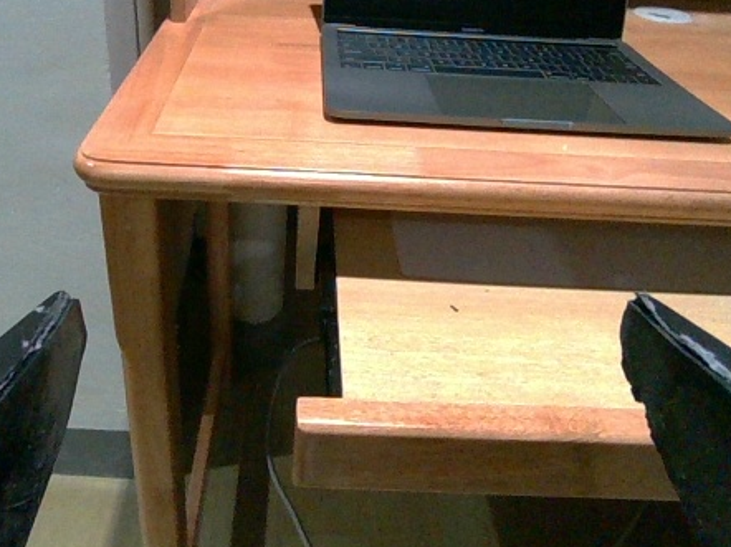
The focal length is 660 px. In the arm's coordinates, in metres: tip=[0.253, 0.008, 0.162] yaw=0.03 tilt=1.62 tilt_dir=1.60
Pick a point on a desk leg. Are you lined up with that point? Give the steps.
Desk leg: pixel (138, 223)
Where the gripper would land if it went straight down: below the picture
Error right in the picture ~ -0.105 m
Error up in the picture ~ 0.289 m
Picture right, in the arm's axes = (cos(yaw), sin(yaw)) = (cos(0.03), sin(0.03)) = (1.000, 0.030)
Picture up, in the arm's axes = (-sin(yaw), cos(yaw)) = (-0.030, 1.000)
Move = error right * picture right + error up * picture up = -0.105 * (1.000, 0.030) + 0.289 * (-0.030, 1.000) = (-0.114, 0.286) m
New position = tip + move = (0.253, 0.008) + (-0.114, 0.286) = (0.139, 0.294) m
Length of the move = sqrt((-0.114)**2 + 0.286**2) = 0.308 m
Lined up (within 0.02 m)? 0.308 >= 0.02, so no
